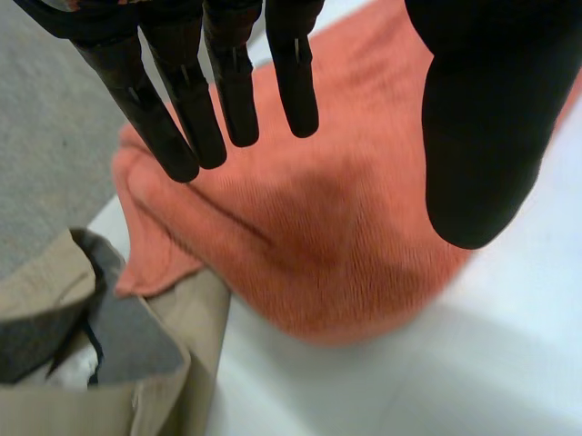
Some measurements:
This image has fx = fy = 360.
- Depth estimate for the beige garment at pixel 182,381, please. Answer in cm. Answer in a sentence.
- The beige garment at pixel 182,381 is at a depth of 17 centimetres.
- i need the depth for the spot at pixel 366,286
Answer in cm. Answer in a sentence.
- Along the camera's viewing axis, the spot at pixel 366,286 is 18 centimetres out.
- What's the additional depth of the spot at pixel 366,315 compared with the spot at pixel 165,392 in cm? Answer in a sentence.
- Depth-wise, the spot at pixel 366,315 exceeds the spot at pixel 165,392 by 3 centimetres.
- Depth reading at the spot at pixel 474,316 in cm? Answer in a sentence.
- In camera coordinates, the spot at pixel 474,316 has a depth of 15 centimetres.
